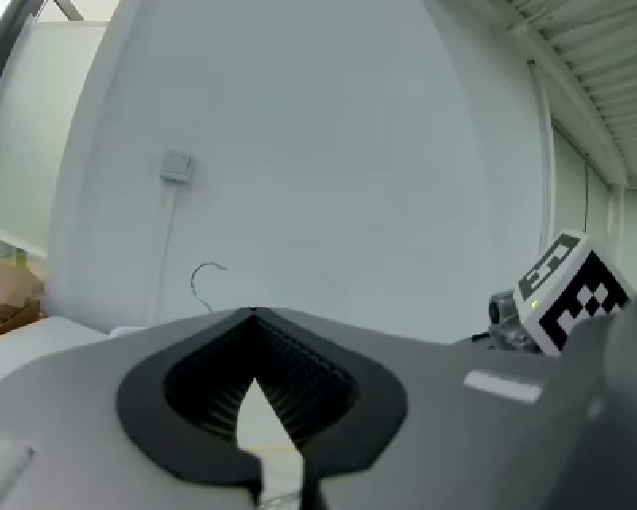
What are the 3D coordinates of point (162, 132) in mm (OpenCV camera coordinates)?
(-441, -341, 526)

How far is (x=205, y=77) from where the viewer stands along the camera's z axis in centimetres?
53.1

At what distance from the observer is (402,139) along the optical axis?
0.80 meters

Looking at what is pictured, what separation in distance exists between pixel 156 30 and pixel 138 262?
774 millimetres

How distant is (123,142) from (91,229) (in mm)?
287

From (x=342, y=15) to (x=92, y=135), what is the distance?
3.287 ft

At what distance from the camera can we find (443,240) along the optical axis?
944mm

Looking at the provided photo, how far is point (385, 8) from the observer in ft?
2.29

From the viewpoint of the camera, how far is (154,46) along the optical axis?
445 millimetres

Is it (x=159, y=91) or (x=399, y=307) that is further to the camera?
(x=399, y=307)

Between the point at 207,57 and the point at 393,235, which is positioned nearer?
the point at 207,57

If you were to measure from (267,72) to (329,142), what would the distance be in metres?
0.30

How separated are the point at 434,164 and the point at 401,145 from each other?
171 mm

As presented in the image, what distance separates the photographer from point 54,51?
452 millimetres

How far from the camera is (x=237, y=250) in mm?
674

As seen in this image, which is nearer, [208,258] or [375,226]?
[208,258]

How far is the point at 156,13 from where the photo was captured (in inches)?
16.08

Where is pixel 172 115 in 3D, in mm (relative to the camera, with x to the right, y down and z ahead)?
(-415, -397, 524)

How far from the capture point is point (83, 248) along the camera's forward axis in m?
0.51

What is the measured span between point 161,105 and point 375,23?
2.935ft

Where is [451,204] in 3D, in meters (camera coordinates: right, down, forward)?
(0.540, -0.178, 0.935)
